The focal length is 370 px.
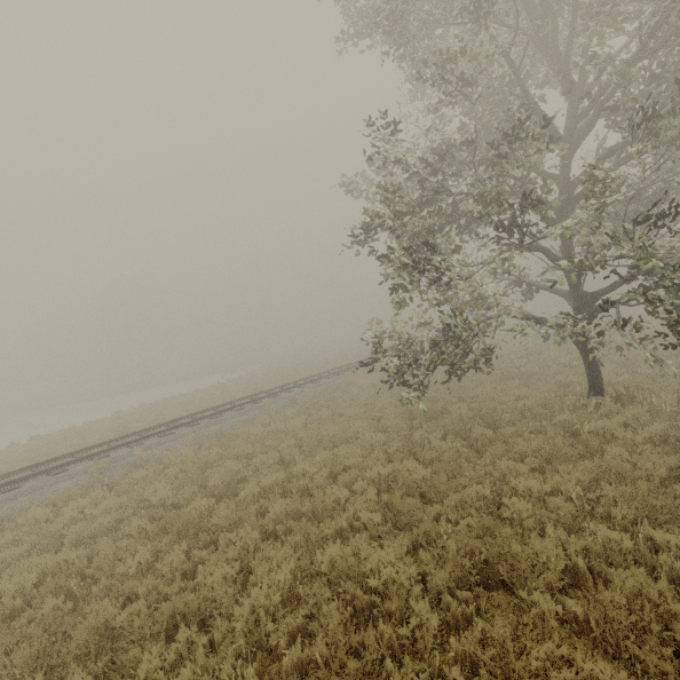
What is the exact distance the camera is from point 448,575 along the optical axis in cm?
462

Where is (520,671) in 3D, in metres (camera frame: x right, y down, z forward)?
(1.63, 3.00, 3.21)

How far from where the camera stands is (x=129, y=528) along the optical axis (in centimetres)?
750

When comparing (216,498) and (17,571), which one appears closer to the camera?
(17,571)

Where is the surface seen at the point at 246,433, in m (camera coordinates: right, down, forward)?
(-3.56, 3.60, 14.01)

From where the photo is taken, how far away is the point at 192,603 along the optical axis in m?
5.04

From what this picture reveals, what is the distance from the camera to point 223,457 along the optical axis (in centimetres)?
1154

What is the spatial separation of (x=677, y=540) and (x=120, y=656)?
6.88 meters

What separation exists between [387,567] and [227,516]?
3.72 m

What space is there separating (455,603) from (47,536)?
28.7 feet

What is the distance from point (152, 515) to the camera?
8359 millimetres

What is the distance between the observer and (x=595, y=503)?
6.23 metres

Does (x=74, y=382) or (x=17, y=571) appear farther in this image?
(x=74, y=382)

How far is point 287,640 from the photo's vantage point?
441cm

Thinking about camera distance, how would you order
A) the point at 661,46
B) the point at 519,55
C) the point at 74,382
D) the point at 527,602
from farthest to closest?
the point at 74,382, the point at 519,55, the point at 661,46, the point at 527,602

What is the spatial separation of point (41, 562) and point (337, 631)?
6691 millimetres

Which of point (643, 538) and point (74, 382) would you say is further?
point (74, 382)

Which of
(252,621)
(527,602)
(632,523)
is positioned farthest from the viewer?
(632,523)

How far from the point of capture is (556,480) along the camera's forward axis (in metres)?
6.53

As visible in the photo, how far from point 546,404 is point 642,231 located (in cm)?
767
